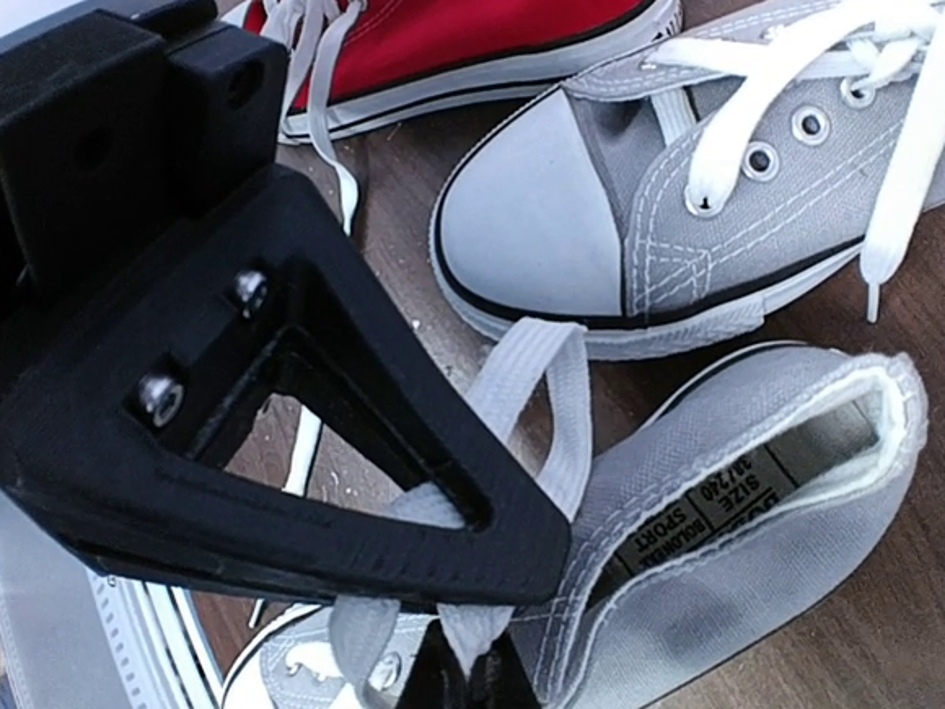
1. How much higher or lower than the tool line is the red sneaker at (395, 39), as seen by the wrist camera, in m? Count down as positive.
-0.118
2. How far from the tips of my gripper is the grey sneaker at (681, 189), in m?
0.105
3. Along the gripper's forward direction, how far do the fingertips have left to the red sneaker at (395, 39), in m?
0.153
4. Could you work out how far sideways the hand has to go to line up with the red sneaker at (395, 39), in m? Positive means right.
-0.026
